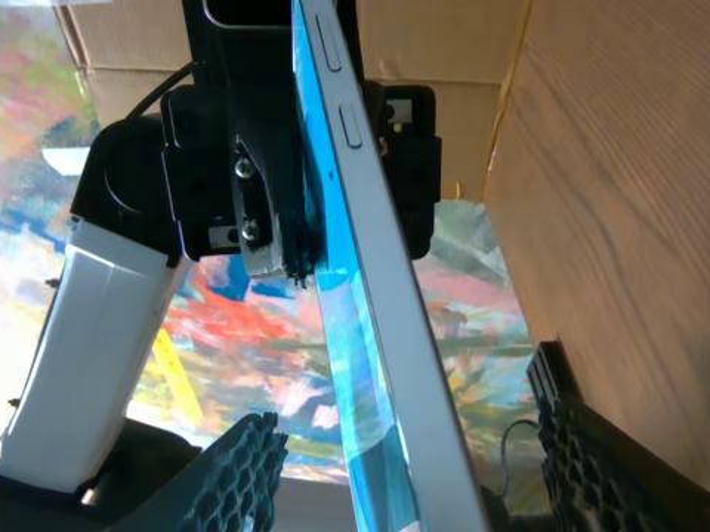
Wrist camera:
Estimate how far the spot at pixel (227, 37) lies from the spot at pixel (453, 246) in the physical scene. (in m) 0.803
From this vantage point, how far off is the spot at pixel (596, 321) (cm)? 44.3
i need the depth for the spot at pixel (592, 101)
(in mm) 447
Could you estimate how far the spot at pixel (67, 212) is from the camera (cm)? 85.9
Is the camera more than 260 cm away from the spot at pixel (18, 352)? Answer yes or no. no
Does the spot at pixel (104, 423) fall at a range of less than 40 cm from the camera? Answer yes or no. yes
